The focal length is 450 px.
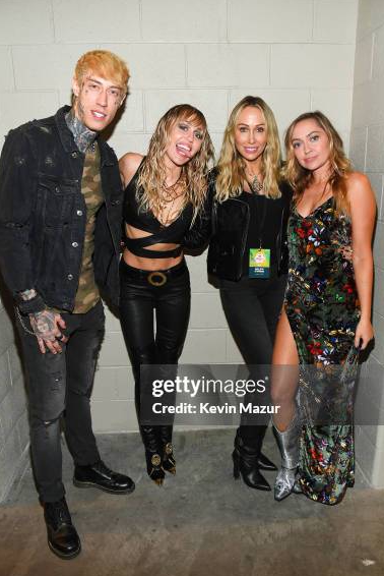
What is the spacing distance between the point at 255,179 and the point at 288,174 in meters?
0.17

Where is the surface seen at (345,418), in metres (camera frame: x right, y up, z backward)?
(0.80, -0.68, -2.35)

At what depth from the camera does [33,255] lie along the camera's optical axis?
6.48 ft

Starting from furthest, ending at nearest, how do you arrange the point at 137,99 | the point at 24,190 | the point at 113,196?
the point at 137,99
the point at 113,196
the point at 24,190

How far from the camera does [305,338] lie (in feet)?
7.57

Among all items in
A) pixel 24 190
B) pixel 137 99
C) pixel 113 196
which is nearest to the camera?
pixel 24 190

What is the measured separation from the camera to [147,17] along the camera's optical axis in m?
2.56

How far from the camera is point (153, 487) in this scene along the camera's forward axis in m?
2.56

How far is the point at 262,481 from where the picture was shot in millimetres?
2537

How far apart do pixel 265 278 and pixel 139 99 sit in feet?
4.29

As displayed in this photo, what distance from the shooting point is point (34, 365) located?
6.61 feet

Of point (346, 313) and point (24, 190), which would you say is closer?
point (24, 190)

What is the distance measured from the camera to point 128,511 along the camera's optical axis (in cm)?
238

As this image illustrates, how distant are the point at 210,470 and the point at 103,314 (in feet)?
3.88

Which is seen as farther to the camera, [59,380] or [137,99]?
[137,99]

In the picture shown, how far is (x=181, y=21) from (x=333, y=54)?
36.2 inches

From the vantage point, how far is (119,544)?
2.15 meters

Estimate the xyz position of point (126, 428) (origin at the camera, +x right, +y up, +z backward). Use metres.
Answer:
(-0.46, -0.99, -3.16)

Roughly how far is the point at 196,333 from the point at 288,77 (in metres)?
1.69

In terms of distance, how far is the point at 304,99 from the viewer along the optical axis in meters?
2.74

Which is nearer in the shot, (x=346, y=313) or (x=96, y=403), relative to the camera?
(x=346, y=313)

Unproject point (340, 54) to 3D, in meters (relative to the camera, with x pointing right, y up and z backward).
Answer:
(0.88, 1.39, -2.68)

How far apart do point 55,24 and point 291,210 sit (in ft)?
5.56
